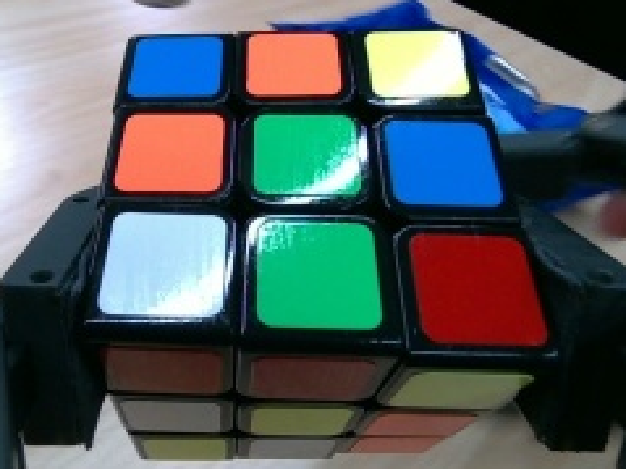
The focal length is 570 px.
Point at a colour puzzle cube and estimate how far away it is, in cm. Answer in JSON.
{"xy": [315, 323], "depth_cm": 7.6}
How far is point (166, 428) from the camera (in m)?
0.104
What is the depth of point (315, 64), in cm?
10.2
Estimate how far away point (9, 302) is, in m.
0.073
